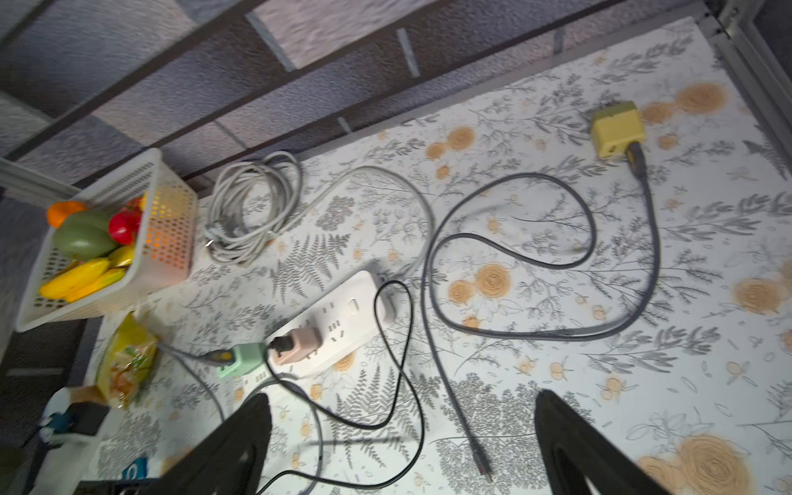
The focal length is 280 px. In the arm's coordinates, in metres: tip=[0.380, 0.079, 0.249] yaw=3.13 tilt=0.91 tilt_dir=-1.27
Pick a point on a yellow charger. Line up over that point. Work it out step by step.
Yellow charger: pixel (618, 128)
Where the gripper would land: (482, 384)
Gap right in the picture ~ 0.173 m
Gap up in the picture ~ 0.242 m
Picture right, in the arm's axes = (cos(yaw), sin(yaw)) = (cos(3.13), sin(3.13)) = (-1.000, 0.012)
Picture up, in the arm's axes = (-sin(yaw), cos(yaw)) = (-0.012, -1.000)
Move = gap right * picture right + gap up * picture up = 0.173 * (-1.000, 0.012) + 0.242 * (-0.012, -1.000) = (-0.176, -0.240) m
New position = tip + move = (0.380, 0.079) + (-0.176, -0.240) = (0.204, -0.161) m
Distance to move = sqrt((-0.176)**2 + (-0.240)**2) = 0.298 m
Lined up before the move (within 0.02 m)? 0.298 >= 0.02, so no
